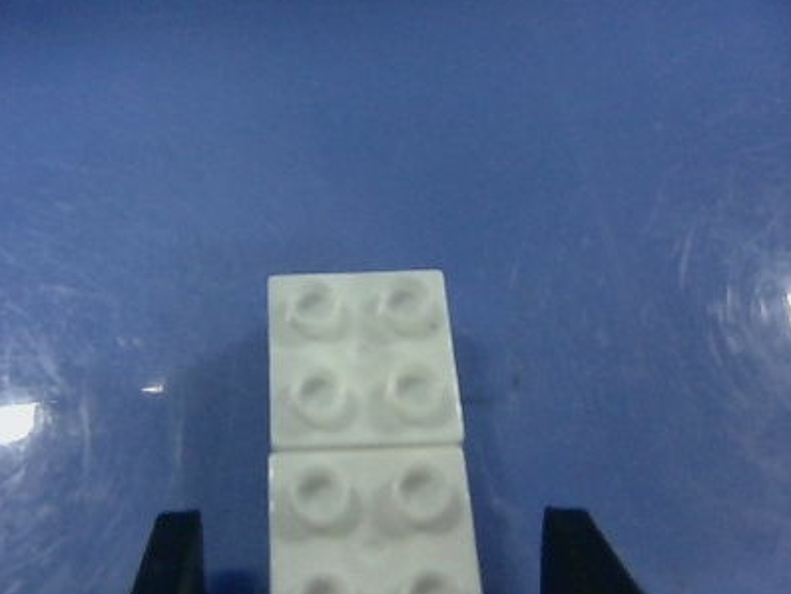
To fit around the block near (363, 375), the fingers should spread 1.3 in.
The estimated distance from the block near (363, 375) to the tray near (588, 54) is 4.3 in.
The block near (363, 375) has a depth from the camera of 6.2 in.
